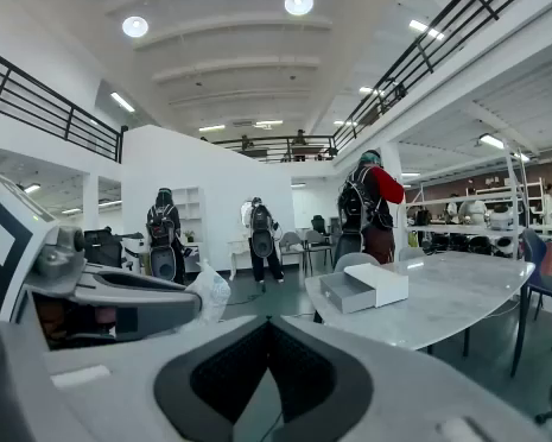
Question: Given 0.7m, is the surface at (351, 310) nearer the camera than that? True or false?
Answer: True

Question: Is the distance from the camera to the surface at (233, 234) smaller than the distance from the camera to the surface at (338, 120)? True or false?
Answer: True

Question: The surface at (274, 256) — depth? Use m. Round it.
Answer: 3.2

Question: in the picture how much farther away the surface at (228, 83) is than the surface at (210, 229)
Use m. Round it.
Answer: 1.5

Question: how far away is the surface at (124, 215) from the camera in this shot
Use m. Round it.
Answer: 3.4

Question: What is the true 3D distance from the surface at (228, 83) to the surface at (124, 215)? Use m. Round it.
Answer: 5.1

